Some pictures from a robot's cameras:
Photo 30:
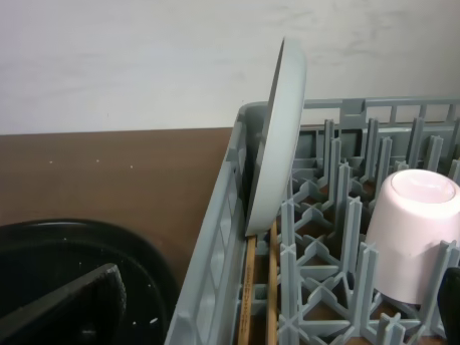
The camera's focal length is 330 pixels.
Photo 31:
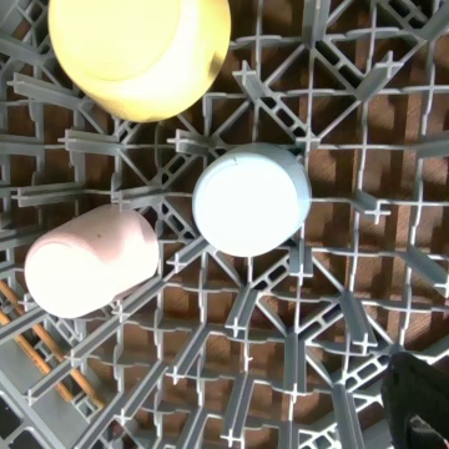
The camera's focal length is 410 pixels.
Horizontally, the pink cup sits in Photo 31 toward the left.
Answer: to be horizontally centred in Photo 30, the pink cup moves left.
